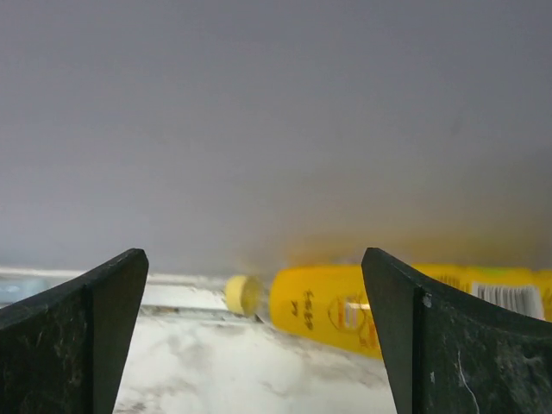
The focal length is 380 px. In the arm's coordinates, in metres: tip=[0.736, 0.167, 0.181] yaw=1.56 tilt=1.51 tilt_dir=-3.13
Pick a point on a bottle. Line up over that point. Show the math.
Bottle: pixel (310, 304)
Spot straight below the gripper: (312, 357)
Offset right in the image ≈ 0.008 m
Offset up in the image ≈ 0.021 m
Image right, in the arm's axes = (cos(yaw), sin(yaw)) = (cos(1.56), sin(1.56)) = (0.011, 1.000)
Image up, in the arm's axes = (-sin(yaw), cos(yaw)) = (-1.000, 0.011)
Move = offset right × image right + offset up × image up = 0.008 × (0.011, 1.000) + 0.021 × (-1.000, 0.011) = (-0.021, 0.008) m
Goal = tip + move = (0.736, 0.167) + (-0.021, 0.008) = (0.715, 0.175) m
Length of the move = √((-0.021)² + 0.008²) = 0.022 m
Lined up before the move (within 0.02 m)? 0.022 ≥ 0.02, so no
